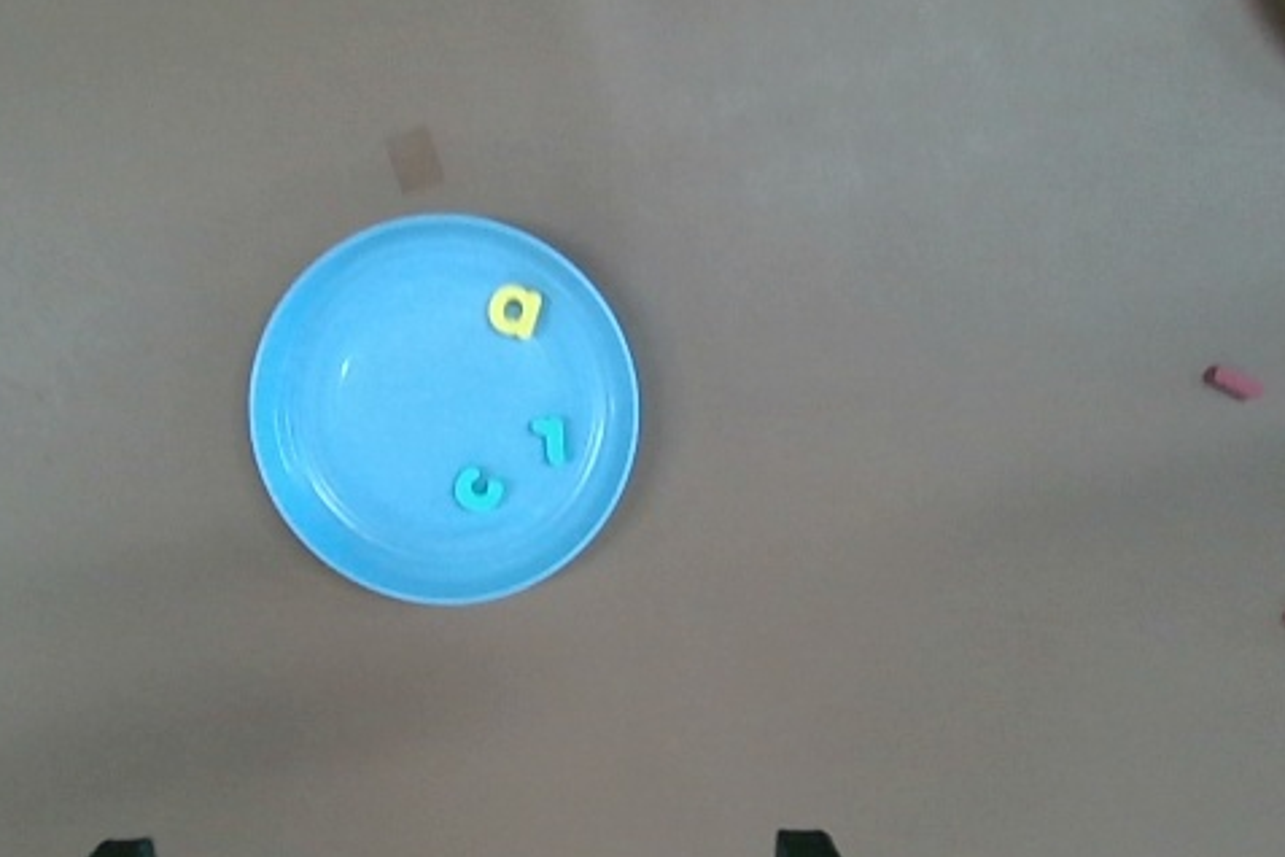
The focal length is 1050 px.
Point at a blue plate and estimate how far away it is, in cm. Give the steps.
Position in the image: (443, 384)
Edge pixels: (251, 409), (637, 409)
Size in pixels = 637 - 251 = 386 px
Actual size ≈ 19.5 cm
Distance from the camera = focal length · actual size / size in pixels = 1050 · 19.5 / 386 = 53.0 cm
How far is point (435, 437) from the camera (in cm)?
55.0
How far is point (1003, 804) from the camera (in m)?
0.587
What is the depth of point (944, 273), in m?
0.543
